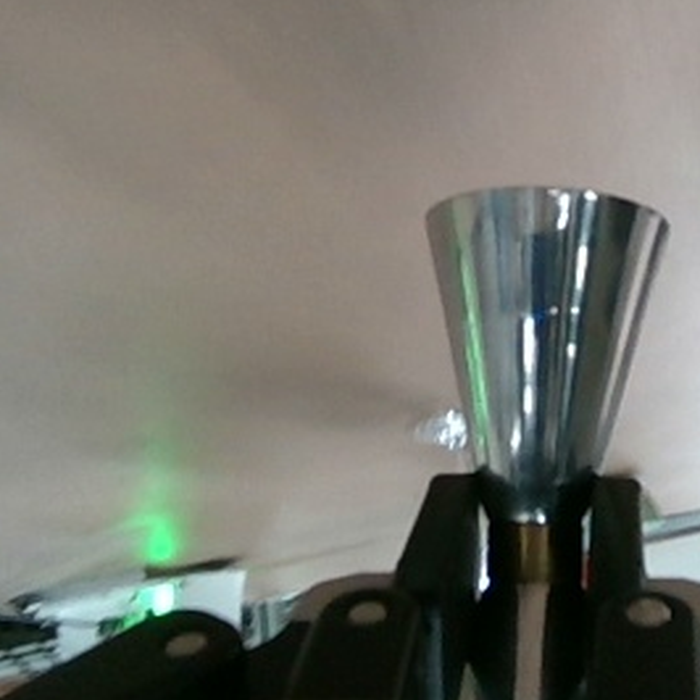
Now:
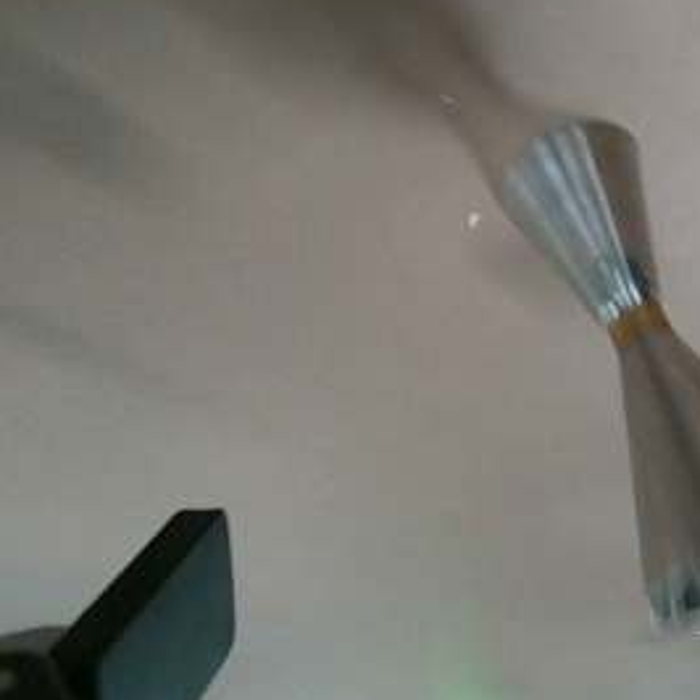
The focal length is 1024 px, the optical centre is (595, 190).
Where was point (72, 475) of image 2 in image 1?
out of view
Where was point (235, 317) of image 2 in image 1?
out of view
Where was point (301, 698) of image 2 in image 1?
out of view
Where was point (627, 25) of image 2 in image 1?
out of view
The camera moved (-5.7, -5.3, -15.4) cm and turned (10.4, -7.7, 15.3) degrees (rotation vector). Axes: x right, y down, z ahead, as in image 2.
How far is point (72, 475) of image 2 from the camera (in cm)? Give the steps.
Same point in image 1: out of view, so can't triangulate
Estimated depth ≈ 30.0 cm
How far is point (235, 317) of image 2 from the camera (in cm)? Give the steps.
Same point in image 1: out of view, so can't triangulate
Estimated depth ≈ 27.1 cm
